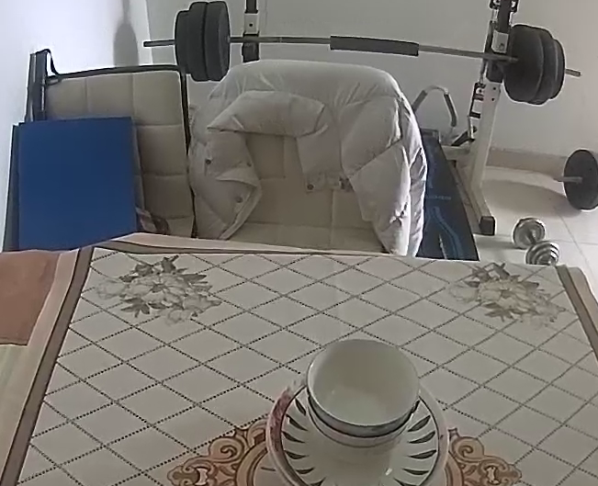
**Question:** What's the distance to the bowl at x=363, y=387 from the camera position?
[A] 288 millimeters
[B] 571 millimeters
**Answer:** B

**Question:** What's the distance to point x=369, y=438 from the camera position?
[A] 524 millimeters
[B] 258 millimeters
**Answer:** A

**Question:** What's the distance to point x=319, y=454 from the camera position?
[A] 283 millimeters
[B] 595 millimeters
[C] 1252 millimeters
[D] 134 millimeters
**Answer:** B

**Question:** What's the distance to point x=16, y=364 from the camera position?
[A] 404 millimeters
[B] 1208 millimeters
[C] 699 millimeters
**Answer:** C

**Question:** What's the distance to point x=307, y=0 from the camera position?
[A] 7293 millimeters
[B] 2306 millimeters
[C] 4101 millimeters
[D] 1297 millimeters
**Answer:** B

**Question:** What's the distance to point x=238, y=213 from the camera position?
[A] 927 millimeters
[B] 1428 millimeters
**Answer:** B

